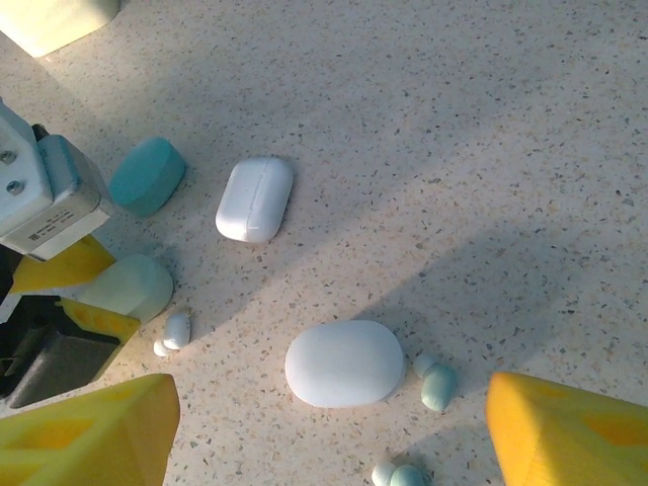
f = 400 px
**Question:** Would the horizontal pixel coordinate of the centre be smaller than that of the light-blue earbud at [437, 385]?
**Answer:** Yes.

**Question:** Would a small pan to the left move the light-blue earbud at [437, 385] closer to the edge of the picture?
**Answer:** Yes.

